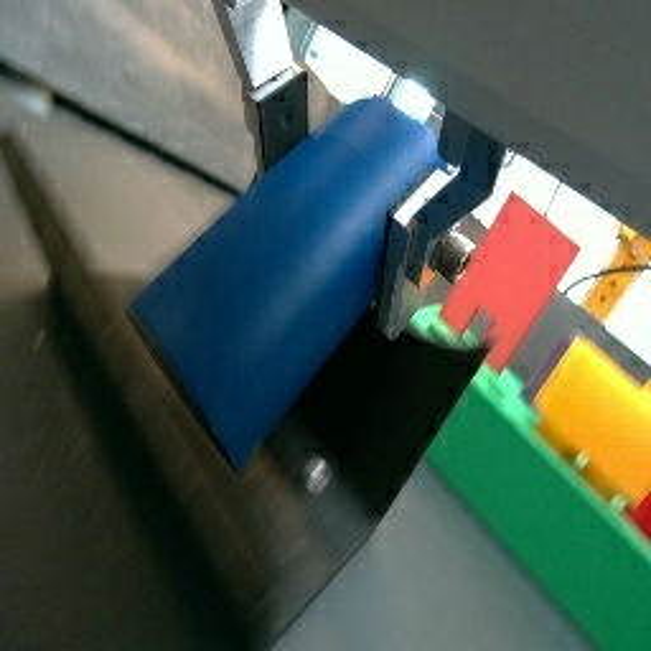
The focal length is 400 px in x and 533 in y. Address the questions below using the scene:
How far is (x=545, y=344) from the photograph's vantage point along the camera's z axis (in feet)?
1.673

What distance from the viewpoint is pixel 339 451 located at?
163 millimetres

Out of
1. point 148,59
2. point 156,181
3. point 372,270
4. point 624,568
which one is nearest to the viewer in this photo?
point 372,270

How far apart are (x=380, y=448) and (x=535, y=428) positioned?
142 mm

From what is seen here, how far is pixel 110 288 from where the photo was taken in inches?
5.90

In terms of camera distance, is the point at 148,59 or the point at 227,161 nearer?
the point at 148,59

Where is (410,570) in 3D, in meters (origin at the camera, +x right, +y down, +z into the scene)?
(0.038, 0.075, 0.161)

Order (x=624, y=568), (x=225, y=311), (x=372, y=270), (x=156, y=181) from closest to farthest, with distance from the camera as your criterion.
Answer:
(x=225, y=311)
(x=372, y=270)
(x=624, y=568)
(x=156, y=181)

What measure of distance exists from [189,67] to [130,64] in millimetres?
71

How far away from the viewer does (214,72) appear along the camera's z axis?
0.409 meters

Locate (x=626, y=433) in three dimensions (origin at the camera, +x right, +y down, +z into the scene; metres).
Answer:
(0.173, 0.046, 0.220)

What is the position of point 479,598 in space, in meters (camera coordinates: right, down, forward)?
(0.074, 0.094, 0.180)

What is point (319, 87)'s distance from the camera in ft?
2.143

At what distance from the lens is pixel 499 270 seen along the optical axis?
327mm

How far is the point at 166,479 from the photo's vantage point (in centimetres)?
11.2

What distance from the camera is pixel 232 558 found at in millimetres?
105

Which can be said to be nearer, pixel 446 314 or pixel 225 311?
pixel 225 311

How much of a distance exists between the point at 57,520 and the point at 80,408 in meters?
0.030

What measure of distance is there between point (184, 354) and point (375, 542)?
0.103 metres

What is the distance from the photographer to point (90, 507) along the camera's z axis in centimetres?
9.5

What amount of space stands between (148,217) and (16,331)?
0.433ft

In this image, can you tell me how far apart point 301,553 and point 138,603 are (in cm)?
4.8

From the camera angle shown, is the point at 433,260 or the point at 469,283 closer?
the point at 433,260
